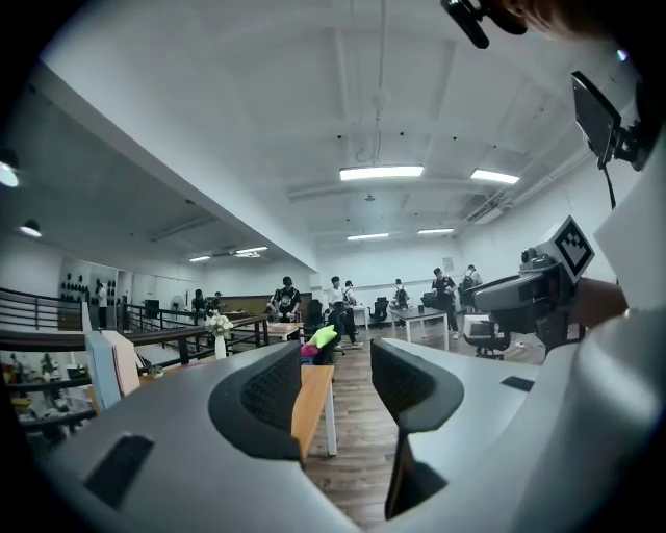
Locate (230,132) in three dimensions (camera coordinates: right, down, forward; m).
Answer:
(-1.249, -1.593, 1.347)

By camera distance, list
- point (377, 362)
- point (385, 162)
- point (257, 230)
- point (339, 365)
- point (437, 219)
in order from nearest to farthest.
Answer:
point (377, 362)
point (257, 230)
point (339, 365)
point (385, 162)
point (437, 219)

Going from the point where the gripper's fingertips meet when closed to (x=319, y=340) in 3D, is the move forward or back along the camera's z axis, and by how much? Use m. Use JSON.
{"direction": "forward", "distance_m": 1.397}

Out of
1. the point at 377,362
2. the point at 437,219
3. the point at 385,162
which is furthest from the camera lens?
the point at 437,219

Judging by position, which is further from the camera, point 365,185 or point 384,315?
point 384,315

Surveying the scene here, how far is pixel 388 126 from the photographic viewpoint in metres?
1.906

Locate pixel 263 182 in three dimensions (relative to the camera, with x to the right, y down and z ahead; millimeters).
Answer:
(-1128, -1315, 2232)

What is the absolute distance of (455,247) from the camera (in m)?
5.159

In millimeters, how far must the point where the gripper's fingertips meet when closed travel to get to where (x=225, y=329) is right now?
1105

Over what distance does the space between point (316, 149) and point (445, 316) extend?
3.585m

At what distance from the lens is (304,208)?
373.3cm

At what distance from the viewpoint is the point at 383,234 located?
4.307 metres

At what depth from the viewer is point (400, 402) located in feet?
0.218

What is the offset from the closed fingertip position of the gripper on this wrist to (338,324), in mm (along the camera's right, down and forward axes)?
(44, 614, 1564)

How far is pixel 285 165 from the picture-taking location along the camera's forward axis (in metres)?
2.536

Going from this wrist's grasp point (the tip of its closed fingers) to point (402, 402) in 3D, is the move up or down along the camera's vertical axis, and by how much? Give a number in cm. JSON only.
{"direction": "down", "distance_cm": 2.2}

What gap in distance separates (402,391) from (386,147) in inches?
127.00

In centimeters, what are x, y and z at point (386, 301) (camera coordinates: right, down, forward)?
(168.5, 119.0, 481.0)

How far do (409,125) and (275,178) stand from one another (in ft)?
8.147

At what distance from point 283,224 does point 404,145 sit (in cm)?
270.1

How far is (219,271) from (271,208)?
449.6cm

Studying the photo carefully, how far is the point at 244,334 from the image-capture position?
6.972 feet

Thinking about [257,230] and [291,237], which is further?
[291,237]

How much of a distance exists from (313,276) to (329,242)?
4.361ft

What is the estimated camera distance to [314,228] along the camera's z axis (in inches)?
189.67

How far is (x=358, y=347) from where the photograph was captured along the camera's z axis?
3195 millimetres

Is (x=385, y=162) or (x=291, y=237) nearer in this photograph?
(x=385, y=162)
